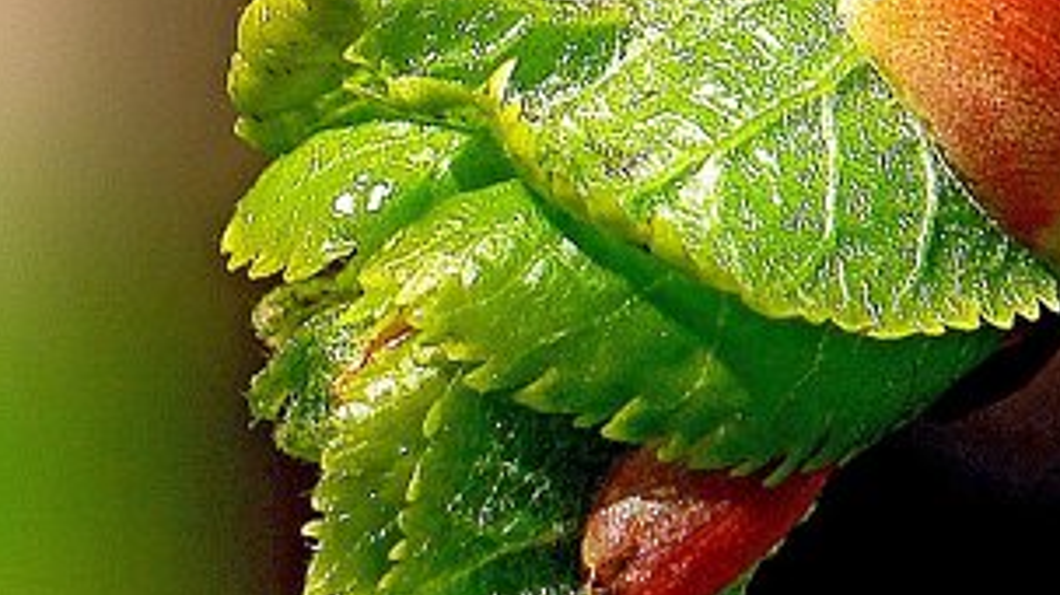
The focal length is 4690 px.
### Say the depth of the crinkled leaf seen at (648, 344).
9.0 centimeters

